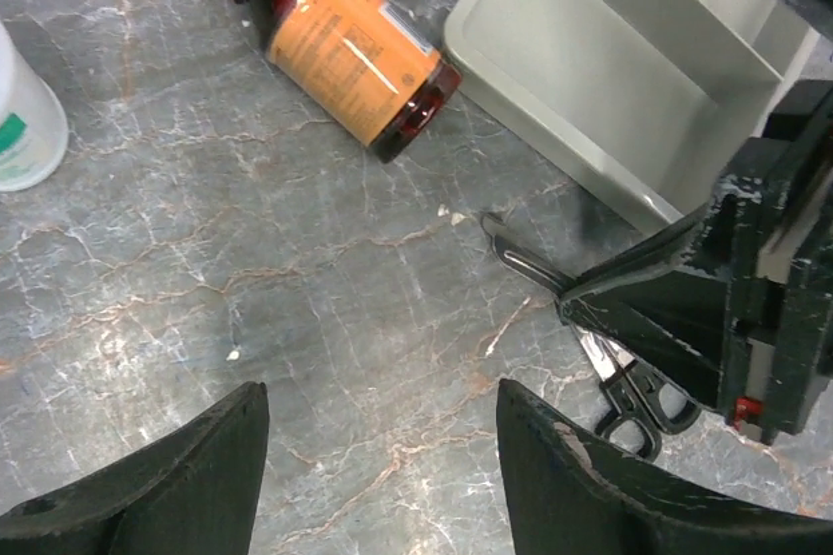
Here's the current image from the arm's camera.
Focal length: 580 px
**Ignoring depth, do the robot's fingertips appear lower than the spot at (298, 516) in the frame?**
no

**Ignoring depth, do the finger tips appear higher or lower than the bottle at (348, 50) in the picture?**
lower

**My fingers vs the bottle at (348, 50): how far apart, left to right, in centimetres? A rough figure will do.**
left by 1 cm

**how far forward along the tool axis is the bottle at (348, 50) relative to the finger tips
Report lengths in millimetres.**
116 mm

